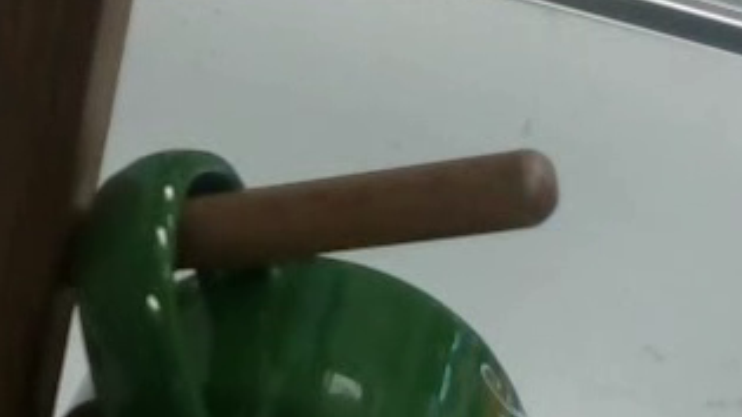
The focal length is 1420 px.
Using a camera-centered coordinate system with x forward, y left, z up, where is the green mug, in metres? (0.198, -0.026, 0.003)
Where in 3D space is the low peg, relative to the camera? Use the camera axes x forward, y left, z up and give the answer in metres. (0.173, -0.023, 0.025)
